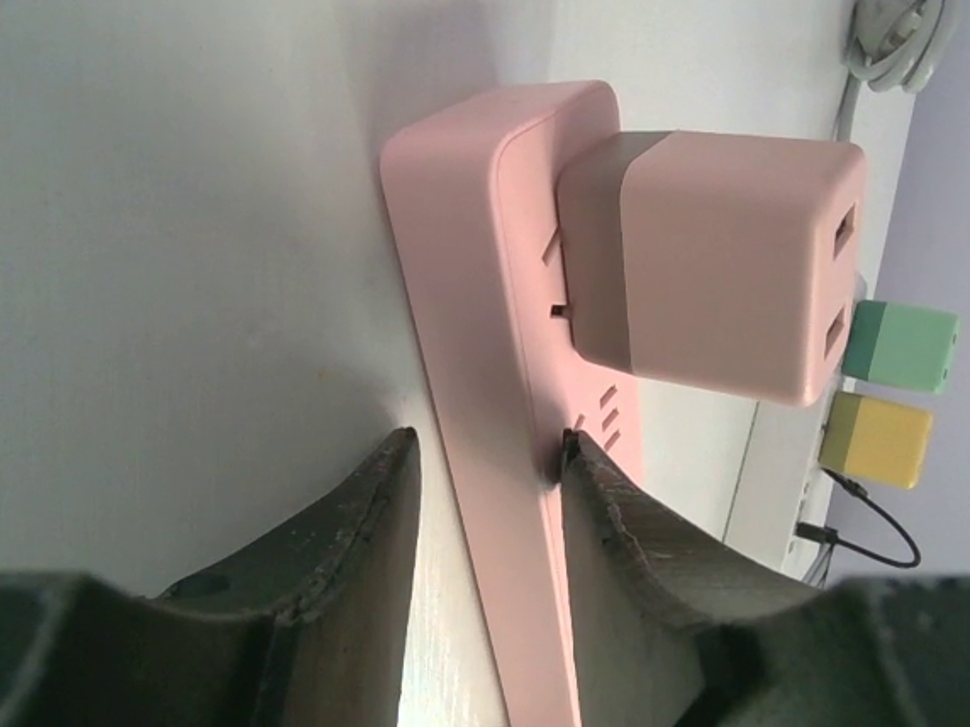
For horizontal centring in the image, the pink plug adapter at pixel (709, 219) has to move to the left.
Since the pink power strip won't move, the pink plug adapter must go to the left in the image to meet it.
